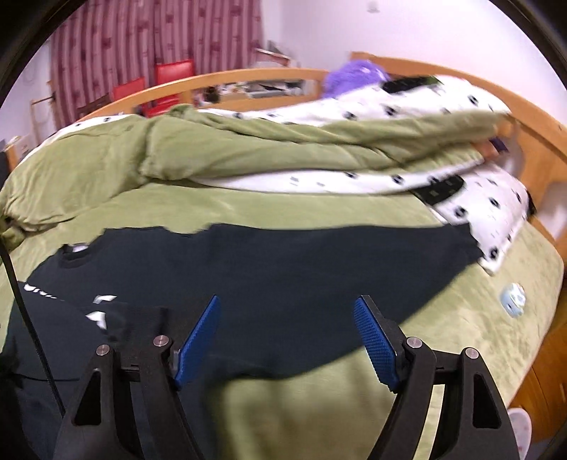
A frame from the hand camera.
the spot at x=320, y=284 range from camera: 26.9 cm
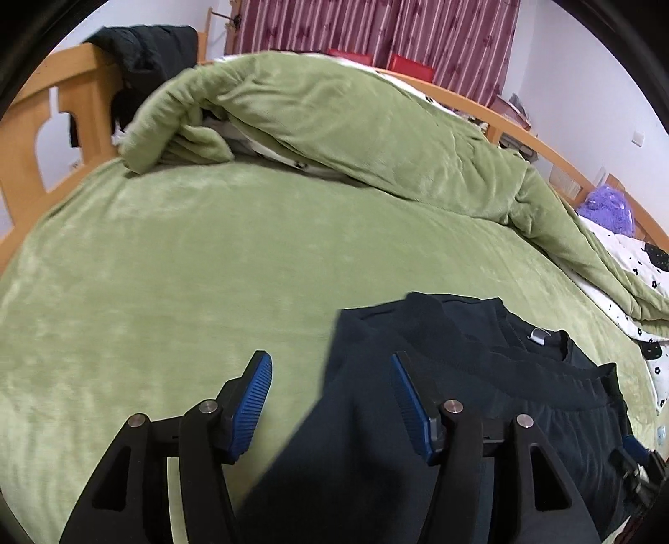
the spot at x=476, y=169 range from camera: 47.3 cm
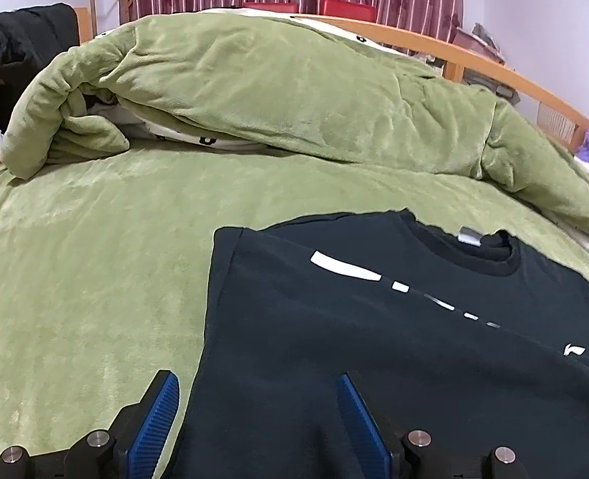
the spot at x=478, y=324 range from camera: 22.4 cm
